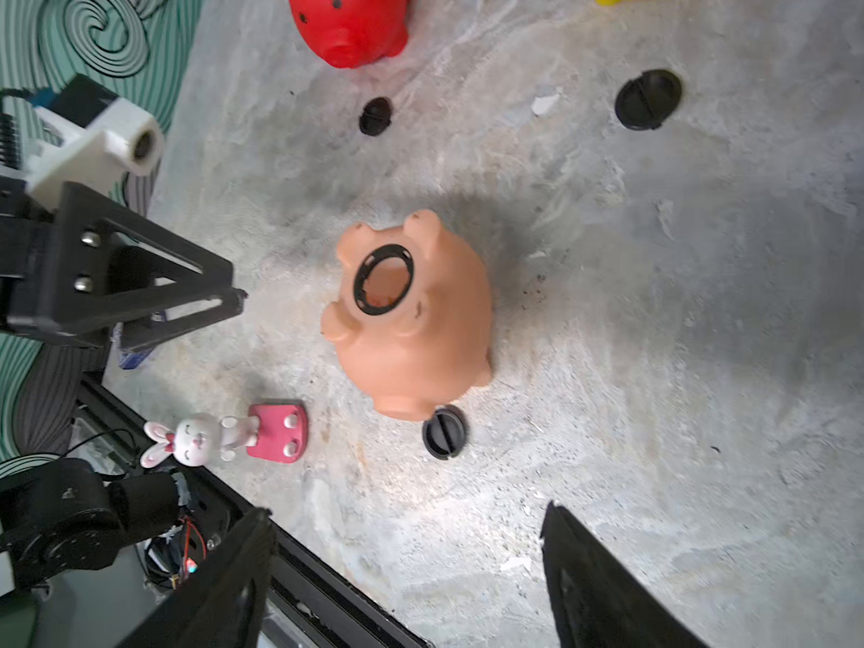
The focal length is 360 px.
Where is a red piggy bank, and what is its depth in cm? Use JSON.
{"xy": [354, 32], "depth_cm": 31.0}
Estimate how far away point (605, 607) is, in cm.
6.8
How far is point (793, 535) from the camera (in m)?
0.195
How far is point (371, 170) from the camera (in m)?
0.357
